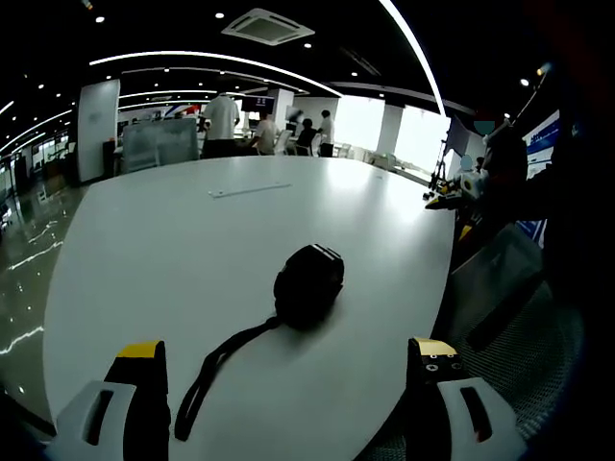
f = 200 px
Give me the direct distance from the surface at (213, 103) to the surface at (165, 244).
My estimate is 287.4 centimetres.
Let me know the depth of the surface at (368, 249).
I'd estimate 41.5 centimetres.
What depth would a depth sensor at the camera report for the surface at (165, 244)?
I'd say 31.7 centimetres.
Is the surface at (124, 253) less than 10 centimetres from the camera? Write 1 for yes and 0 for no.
0
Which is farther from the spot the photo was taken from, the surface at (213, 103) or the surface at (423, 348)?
I think the surface at (213, 103).
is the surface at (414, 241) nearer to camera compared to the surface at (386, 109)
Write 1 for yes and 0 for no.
1
